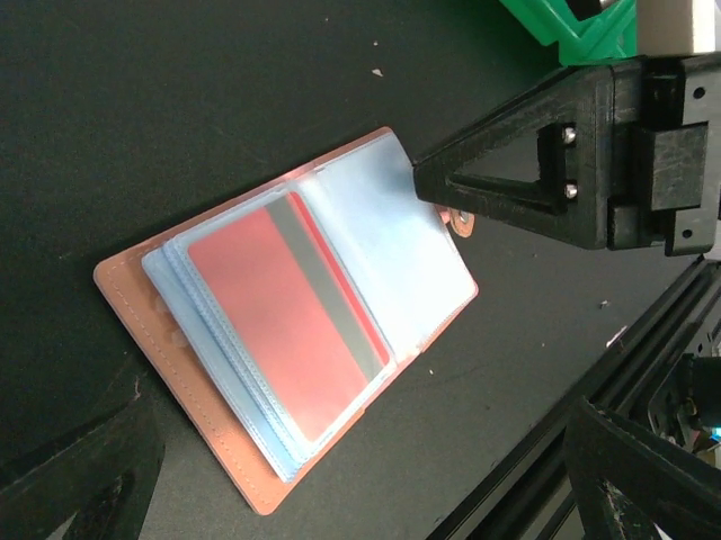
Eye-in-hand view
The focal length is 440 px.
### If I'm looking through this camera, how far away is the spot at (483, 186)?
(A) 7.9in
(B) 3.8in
(A)

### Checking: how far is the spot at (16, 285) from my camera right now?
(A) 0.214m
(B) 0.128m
(B)

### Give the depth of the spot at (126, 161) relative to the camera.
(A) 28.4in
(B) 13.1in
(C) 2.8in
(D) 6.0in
(D)

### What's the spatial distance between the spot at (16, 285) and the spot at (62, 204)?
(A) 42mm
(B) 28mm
(B)

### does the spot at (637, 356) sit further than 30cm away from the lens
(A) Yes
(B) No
(A)

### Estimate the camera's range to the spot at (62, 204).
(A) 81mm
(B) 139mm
(B)

